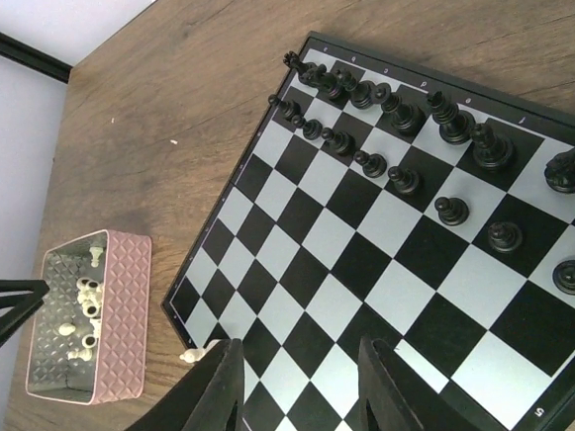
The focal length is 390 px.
Operator: Could you estimate how far point (543, 19) is from the camera, in centimeters? No need to be exact. Write numbers in words.
Robot: twenty-two centimetres
Operator: How far is point (547, 142) from me, looking through this camera, in centimeters? No need to be exact. Write numbers in words.
Robot: nineteen centimetres
Operator: Distance from camera: which is greater, point (231, 287) or point (153, 281)?
Robot: point (153, 281)
Operator: For point (561, 351) and point (428, 198), whose distance to the camera is larger?
Robot: point (428, 198)
Operator: Depth reading at point (426, 142), in centimeters? No need to be exact. Write numbers in words.
Robot: twenty-three centimetres
Operator: Judging from the image, how far is point (547, 142) from point (231, 287), in centimeters? No need to be exact. Write numbers in words.
Robot: twenty-three centimetres
Operator: How far do you reckon point (543, 19) is from point (561, 351), in centimeters? No need to be exact. Write numbers in words.
Robot: eighteen centimetres
